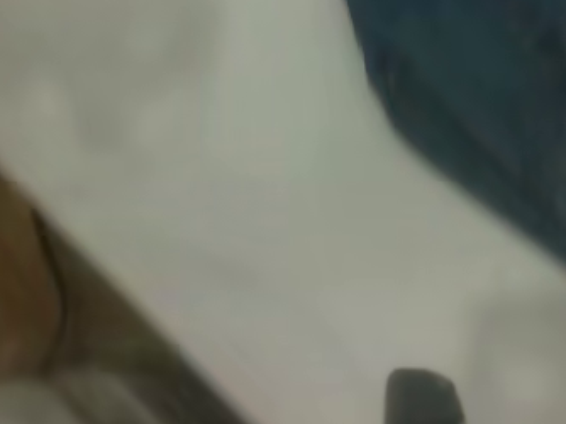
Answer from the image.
What's the range from the camera to point (x=163, y=238)? -> ~52.8 cm
Are the camera and point (x=80, y=150) separated by more than 30 cm? Write 1 for yes and 0 for no. -> 1
Point (x=504, y=189) and point (x=227, y=38): distance? -> ~16.2 cm
How far back from the lens is point (x=227, y=38)? -> ~53.5 cm
70 cm — is point (x=222, y=29) closer than that to the camera? Write 1 for yes and 0 for no. -> 1
is point (x=488, y=333) further away than 100 cm from cam
Write 1 for yes and 0 for no. -> 0
distance from camera to point (x=504, y=189)? -> ~49.7 cm
